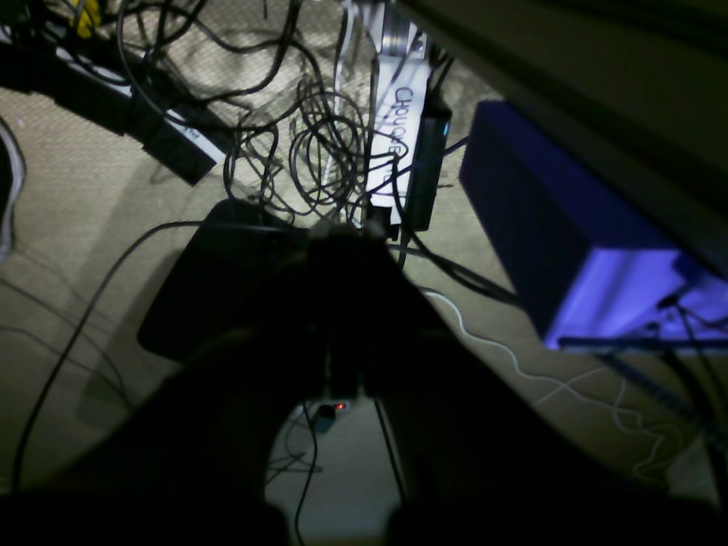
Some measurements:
<question>Which is farther away in this picture, pixel x=28, y=145 or pixel x=88, y=243?
(A) pixel x=28, y=145 (B) pixel x=88, y=243</question>
<answer>(B)</answer>
<question>Which is farther away in this picture, pixel x=287, y=95 or pixel x=25, y=240?
(A) pixel x=287, y=95 (B) pixel x=25, y=240</question>
<answer>(B)</answer>
<question>How far back from the lens is pixel x=98, y=164?
(A) 171.9 cm (B) 105.6 cm (C) 64.9 cm (D) 279.9 cm</question>
<answer>(C)</answer>
<question>Need depth of pixel x=147, y=217 from the camera.
(A) 112.5 cm (B) 70.2 cm</question>
<answer>(B)</answer>
<question>Is the separation between pixel x=113, y=174 and the camera under 40 cm?
(A) No (B) Yes</question>
<answer>(A)</answer>
<question>How far would I have to move to get from pixel x=113, y=174 to pixel x=88, y=243 in a straight line?
(A) 15.7 cm (B) 29.9 cm</question>
<answer>(A)</answer>
<question>Measure the straight-line distance from pixel x=25, y=240 to pixel x=147, y=217.
(A) 23.9 cm (B) 11.0 cm</question>
<answer>(A)</answer>
